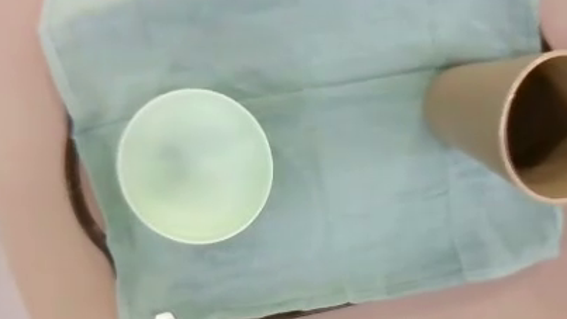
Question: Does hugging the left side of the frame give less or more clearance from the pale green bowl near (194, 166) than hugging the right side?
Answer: less

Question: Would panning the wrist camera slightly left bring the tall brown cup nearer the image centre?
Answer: no

